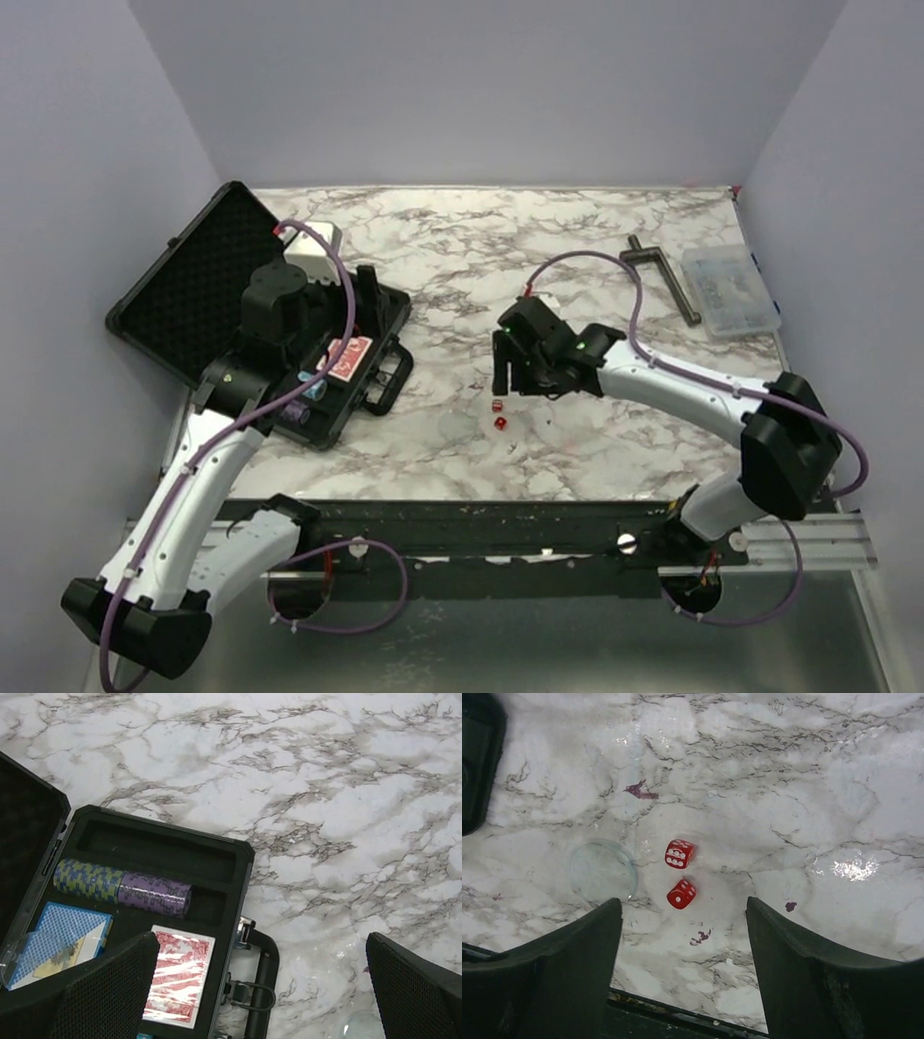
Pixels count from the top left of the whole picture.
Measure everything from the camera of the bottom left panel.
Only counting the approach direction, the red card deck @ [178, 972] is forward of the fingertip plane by 8.2 centimeters.
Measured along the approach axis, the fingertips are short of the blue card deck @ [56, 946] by 9.4 centimeters.
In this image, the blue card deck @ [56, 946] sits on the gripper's left.
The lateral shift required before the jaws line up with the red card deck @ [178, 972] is 9.1 centimeters left.
